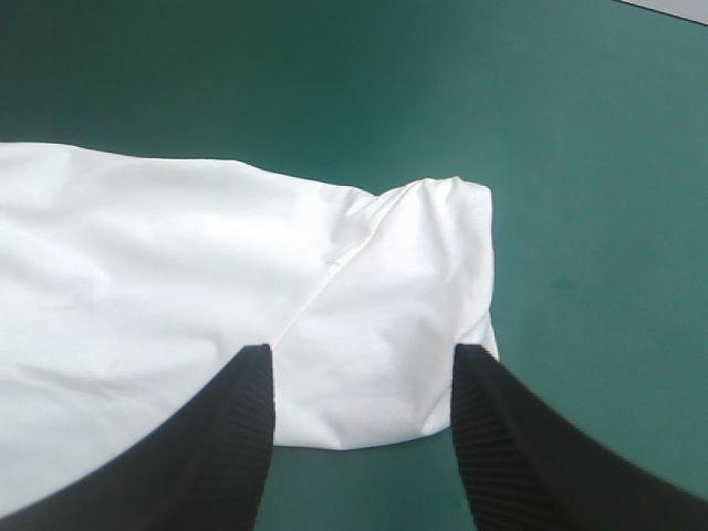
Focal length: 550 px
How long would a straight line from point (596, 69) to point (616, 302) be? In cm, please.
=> 18.3
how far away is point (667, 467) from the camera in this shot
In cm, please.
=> 31.6
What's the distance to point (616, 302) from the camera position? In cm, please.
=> 35.2
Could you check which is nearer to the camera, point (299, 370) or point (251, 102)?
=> point (299, 370)
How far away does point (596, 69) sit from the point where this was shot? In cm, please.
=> 41.8
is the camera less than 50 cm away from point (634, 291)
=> Yes
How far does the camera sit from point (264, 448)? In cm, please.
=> 11.2
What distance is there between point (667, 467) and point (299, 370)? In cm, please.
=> 21.9
